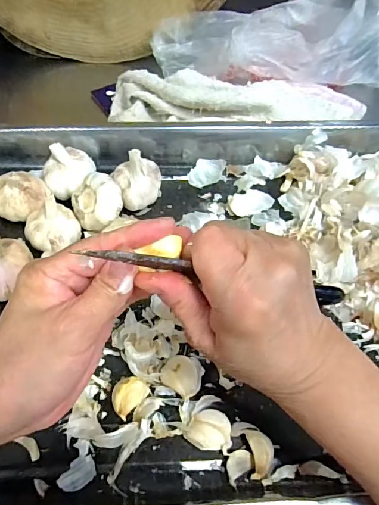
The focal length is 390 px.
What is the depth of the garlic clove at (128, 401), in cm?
32.0
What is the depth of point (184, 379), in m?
0.32
